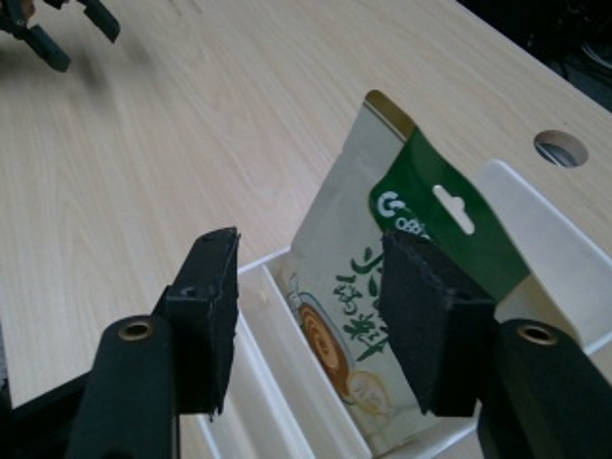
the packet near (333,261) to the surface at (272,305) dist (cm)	9.6
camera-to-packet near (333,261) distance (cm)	23.0
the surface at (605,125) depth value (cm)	45.3
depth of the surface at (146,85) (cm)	44.7
